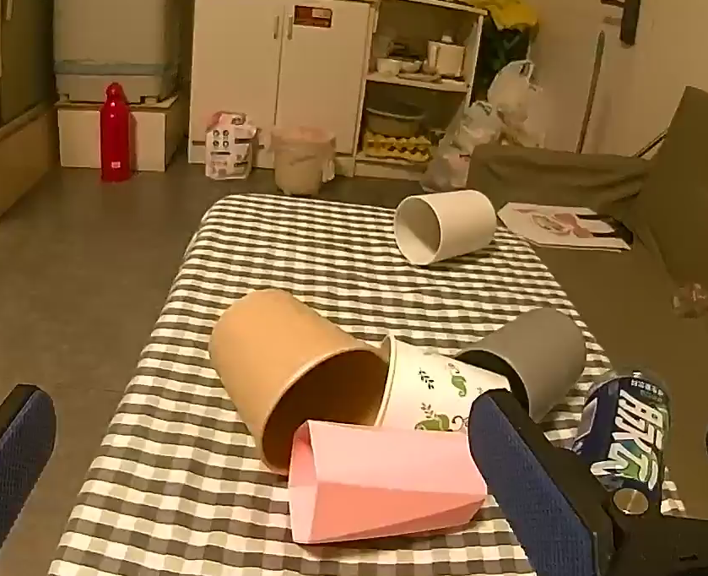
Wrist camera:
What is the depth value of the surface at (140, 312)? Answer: approximately 1.204 meters
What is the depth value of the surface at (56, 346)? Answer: approximately 1.024 meters
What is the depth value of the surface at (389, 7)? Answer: approximately 2.051 meters
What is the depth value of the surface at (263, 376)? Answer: approximately 0.266 meters
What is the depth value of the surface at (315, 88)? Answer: approximately 1.990 meters
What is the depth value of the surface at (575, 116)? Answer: approximately 1.845 meters
